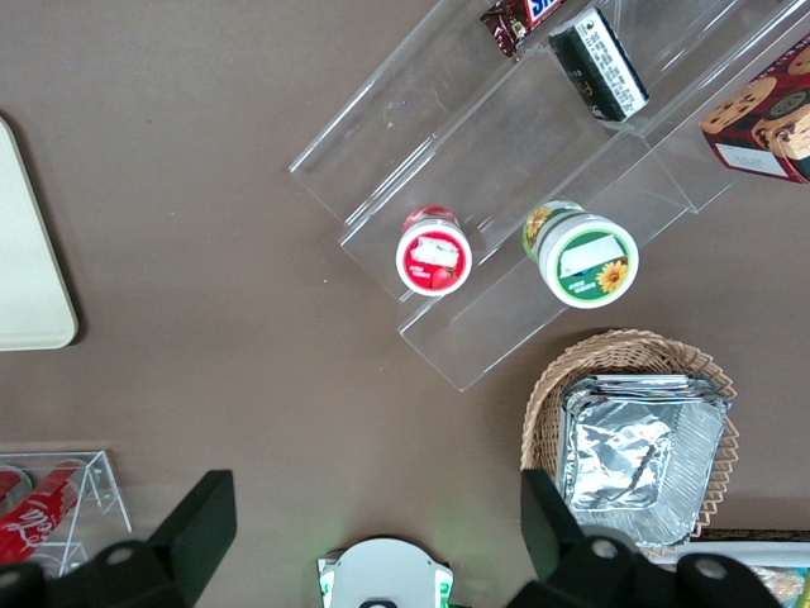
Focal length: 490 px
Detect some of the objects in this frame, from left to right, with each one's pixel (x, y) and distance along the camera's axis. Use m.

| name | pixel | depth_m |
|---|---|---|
| red soda can | [29, 525] | 0.535 |
| white plastic board | [37, 312] | 0.557 |
| clear acrylic rack | [100, 518] | 0.672 |
| small red white cup | [433, 252] | 0.348 |
| clear plastic bin | [449, 60] | 0.454 |
| white tub with green lid | [587, 260] | 0.284 |
| chocolate bar | [590, 53] | 0.324 |
| wicker basket | [628, 351] | 0.511 |
| silver foil package | [637, 452] | 0.523 |
| red cookie box | [763, 128] | 0.270 |

